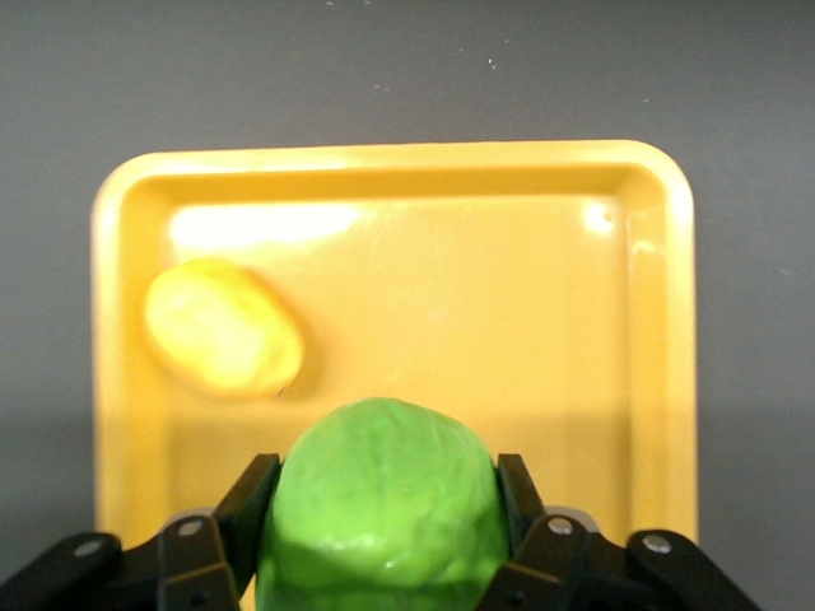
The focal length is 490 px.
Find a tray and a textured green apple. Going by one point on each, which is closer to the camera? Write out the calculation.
Tray: at (499, 285), depth ≈ 30.0 cm
Textured green apple: at (386, 516), depth ≈ 12.3 cm
Depths: 12.3 < 30.0
Closer: textured green apple
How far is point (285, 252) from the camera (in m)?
0.305
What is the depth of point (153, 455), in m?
0.299
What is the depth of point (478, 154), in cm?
27.5
